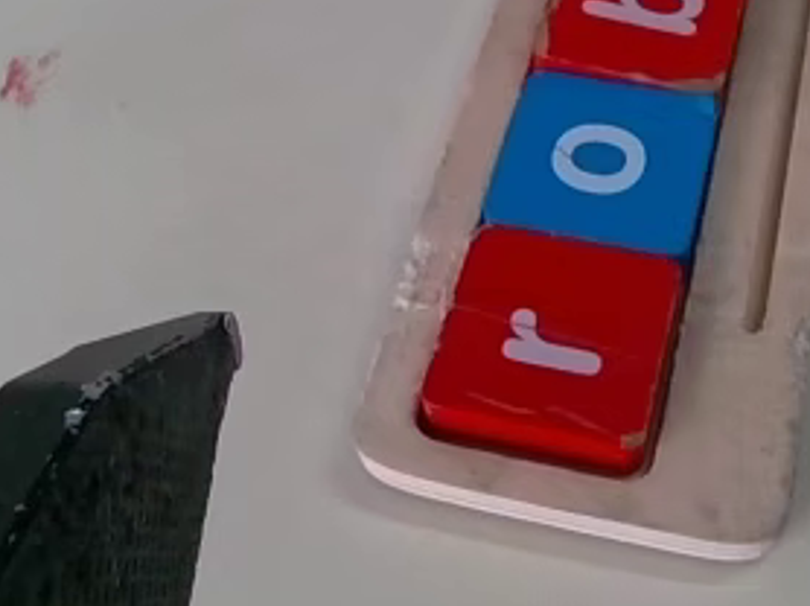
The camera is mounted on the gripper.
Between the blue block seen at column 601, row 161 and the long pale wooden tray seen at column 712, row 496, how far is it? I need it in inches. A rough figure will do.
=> Around 2 inches
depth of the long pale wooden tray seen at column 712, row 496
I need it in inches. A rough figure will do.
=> Around 6 inches
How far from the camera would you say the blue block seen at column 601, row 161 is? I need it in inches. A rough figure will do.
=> Around 7 inches
